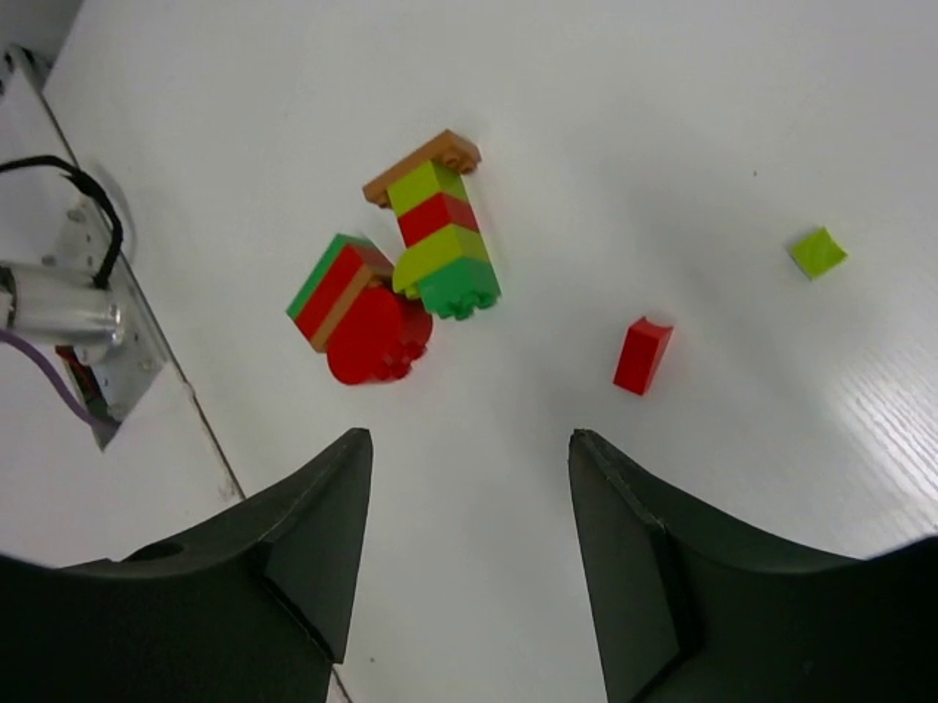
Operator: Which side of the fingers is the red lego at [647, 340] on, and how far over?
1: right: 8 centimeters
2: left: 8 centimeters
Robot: 1
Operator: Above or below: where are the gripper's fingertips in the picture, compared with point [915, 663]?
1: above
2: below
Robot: 1
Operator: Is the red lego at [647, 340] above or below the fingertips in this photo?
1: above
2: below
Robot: 1
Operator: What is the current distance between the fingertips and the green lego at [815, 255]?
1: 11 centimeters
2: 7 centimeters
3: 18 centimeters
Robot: 3
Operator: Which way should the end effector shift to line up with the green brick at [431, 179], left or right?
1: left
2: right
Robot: 1
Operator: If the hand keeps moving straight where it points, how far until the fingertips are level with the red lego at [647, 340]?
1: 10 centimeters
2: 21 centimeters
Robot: 1
